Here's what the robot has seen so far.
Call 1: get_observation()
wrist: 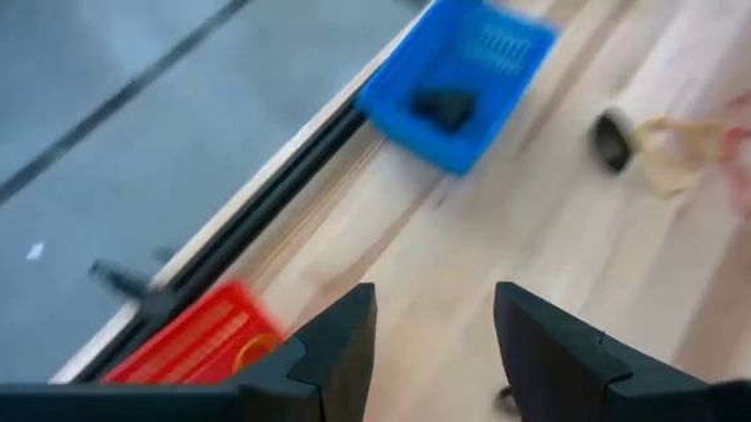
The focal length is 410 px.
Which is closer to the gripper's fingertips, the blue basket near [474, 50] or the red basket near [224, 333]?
the red basket

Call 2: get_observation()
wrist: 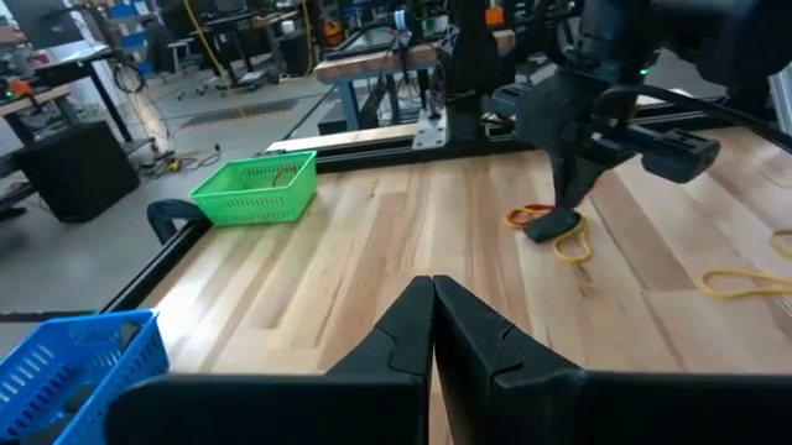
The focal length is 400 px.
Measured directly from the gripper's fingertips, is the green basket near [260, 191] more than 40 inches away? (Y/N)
N

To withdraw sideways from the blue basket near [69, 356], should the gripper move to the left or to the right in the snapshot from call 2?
right

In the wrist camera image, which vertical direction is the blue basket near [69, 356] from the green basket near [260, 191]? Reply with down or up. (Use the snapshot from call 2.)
down

